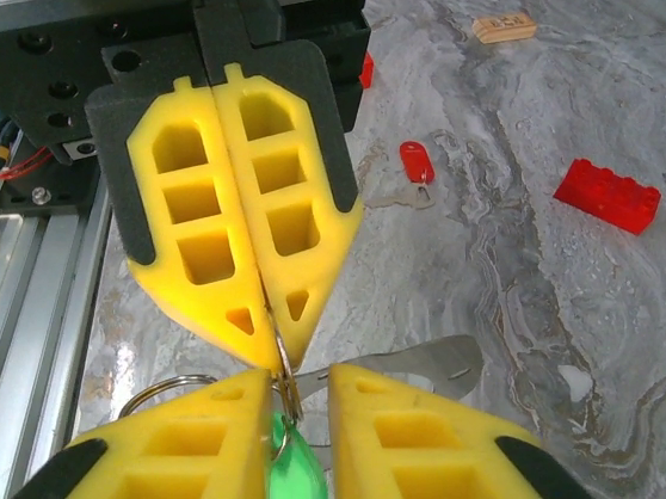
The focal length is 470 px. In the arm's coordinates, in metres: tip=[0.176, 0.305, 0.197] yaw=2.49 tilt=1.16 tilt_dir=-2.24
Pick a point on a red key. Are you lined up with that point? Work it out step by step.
Red key: pixel (415, 159)
Where the gripper would land if lowered vertically: (300, 402)
Offset right in the picture ~ 0.106 m
Offset up in the picture ~ 0.252 m
Picture right, in the arm's axes = (cos(yaw), sin(yaw)) = (cos(2.49), sin(2.49)) = (-0.795, 0.606)
Picture up, in the arm's axes = (-sin(yaw), cos(yaw)) = (-0.606, -0.795)
Move = offset right * picture right + offset up * picture up = 0.106 * (-0.795, 0.606) + 0.252 * (-0.606, -0.795) = (-0.237, -0.136) m
Goal = tip + move = (0.176, 0.305) + (-0.237, -0.136) = (-0.061, 0.169) m
Length of the move = sqrt((-0.237)**2 + (-0.136)**2) = 0.273 m
Lined up (within 0.02 m)? 0.273 >= 0.02, so no
